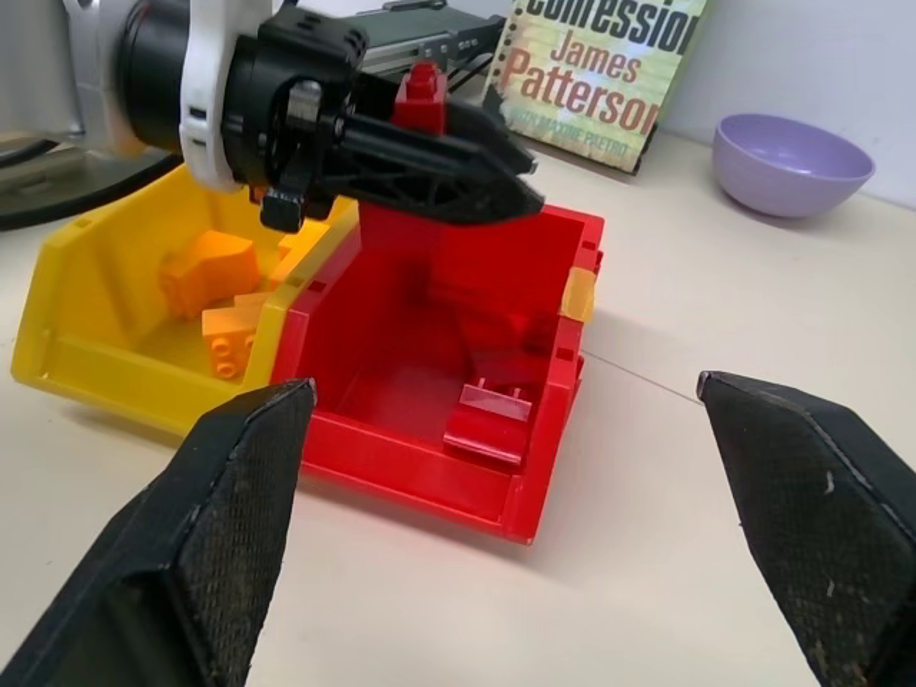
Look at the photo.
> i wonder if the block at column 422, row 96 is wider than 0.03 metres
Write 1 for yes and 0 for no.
0
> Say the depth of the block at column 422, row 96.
184 millimetres
